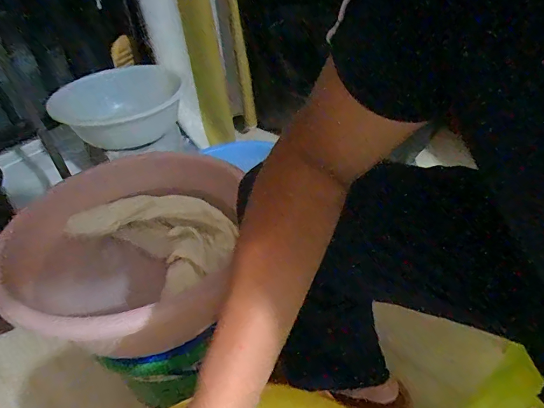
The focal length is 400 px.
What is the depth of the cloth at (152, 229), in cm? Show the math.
Endpoints: (65, 231), (238, 231)
True span ≈ 27.3 cm
Span in pixels = 238 − 65 = 173 px
Depth = focal length × true span / span in pixels = 400 × 27.3 / 173 = 63.1 cm
